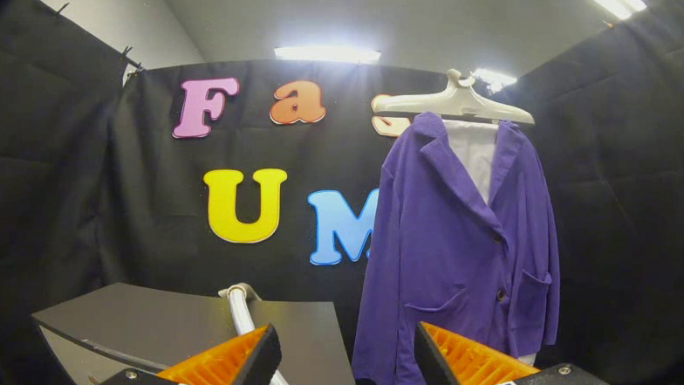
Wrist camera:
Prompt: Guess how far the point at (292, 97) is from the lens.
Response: About 1.108m

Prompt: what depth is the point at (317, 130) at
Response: About 1.096m

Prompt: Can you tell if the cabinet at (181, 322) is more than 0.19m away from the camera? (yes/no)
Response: Yes

